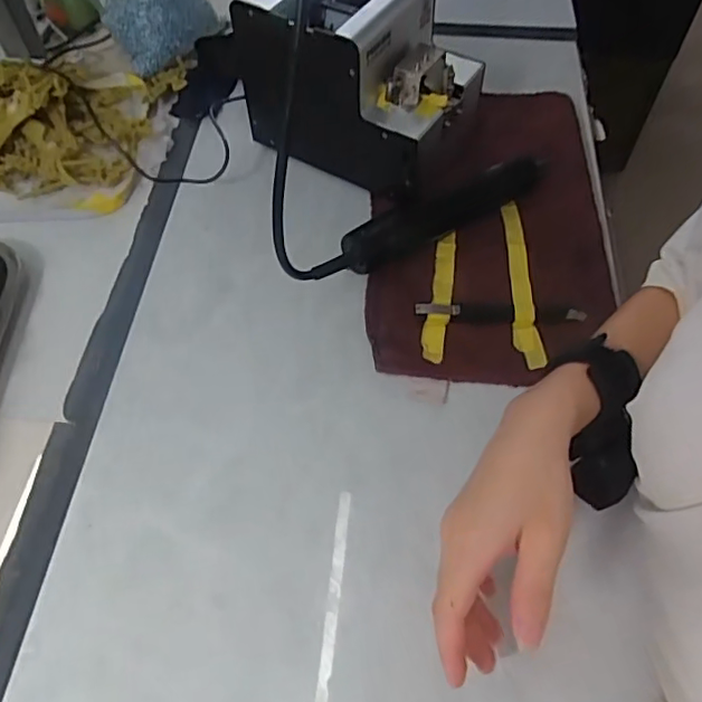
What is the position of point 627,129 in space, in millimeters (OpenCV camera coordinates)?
(679, -545, 1530)

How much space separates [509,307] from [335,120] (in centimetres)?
21.6

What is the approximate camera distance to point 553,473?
326 millimetres

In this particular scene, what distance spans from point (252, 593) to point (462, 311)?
0.261 meters

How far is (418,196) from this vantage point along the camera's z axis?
52.3cm

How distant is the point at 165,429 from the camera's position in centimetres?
46.0

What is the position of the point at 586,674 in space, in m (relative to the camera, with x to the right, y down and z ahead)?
(0.138, 0.190, 0.366)

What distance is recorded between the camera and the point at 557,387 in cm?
36.0

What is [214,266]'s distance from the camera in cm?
55.0

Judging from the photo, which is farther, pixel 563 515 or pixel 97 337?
pixel 97 337

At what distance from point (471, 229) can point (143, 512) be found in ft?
1.158

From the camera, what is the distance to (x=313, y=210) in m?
0.600

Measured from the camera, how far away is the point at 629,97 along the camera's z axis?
4.829ft

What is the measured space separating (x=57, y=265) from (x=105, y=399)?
148 mm

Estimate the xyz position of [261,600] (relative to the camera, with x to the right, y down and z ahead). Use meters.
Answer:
(-0.059, 0.164, 0.410)

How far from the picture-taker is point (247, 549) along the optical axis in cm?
42.5

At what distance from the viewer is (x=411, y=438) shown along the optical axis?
0.464 metres

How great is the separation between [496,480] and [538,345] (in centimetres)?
18.3

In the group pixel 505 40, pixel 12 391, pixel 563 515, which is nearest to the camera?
pixel 563 515

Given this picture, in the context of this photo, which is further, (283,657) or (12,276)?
(12,276)

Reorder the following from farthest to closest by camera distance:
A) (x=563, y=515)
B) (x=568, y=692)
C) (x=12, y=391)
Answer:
(x=12, y=391) → (x=568, y=692) → (x=563, y=515)

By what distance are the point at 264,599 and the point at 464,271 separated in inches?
11.88
